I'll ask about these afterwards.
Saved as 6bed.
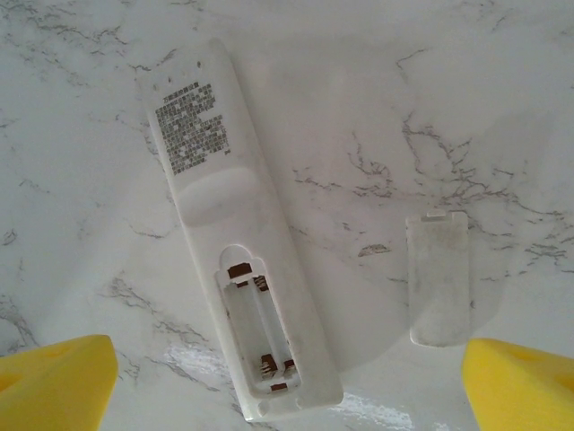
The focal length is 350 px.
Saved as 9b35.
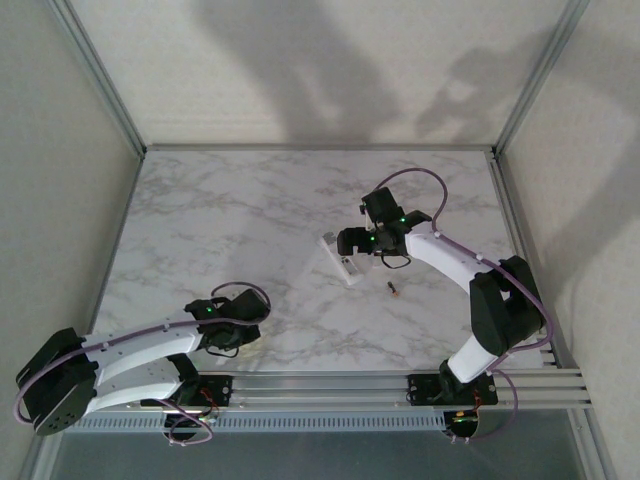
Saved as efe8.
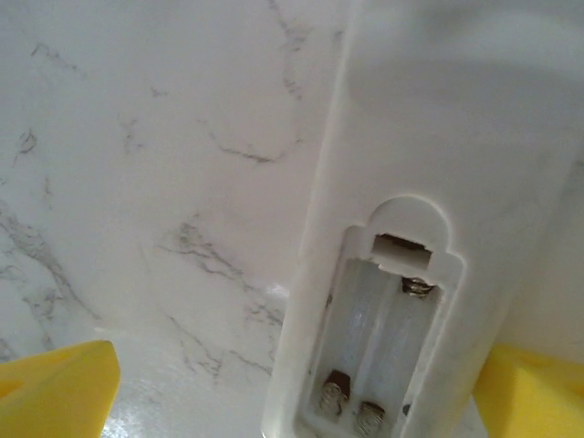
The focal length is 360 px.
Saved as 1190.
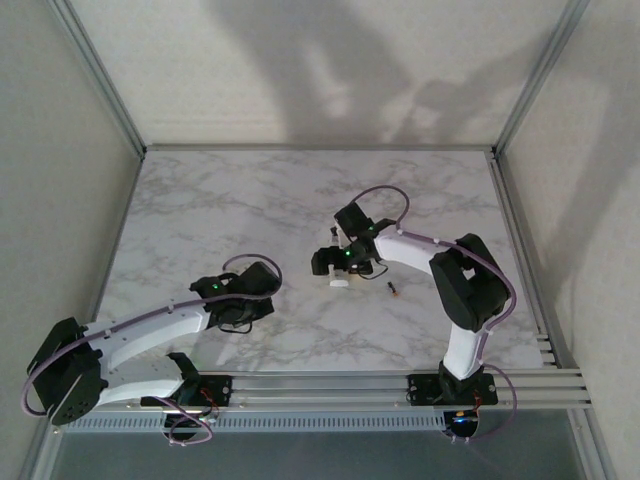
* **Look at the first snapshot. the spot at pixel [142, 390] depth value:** 7.9 in
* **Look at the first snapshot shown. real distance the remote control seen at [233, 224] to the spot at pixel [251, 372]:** 2.7 in
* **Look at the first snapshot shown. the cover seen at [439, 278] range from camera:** 6.0 in
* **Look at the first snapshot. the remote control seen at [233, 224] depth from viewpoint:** 6.4 in
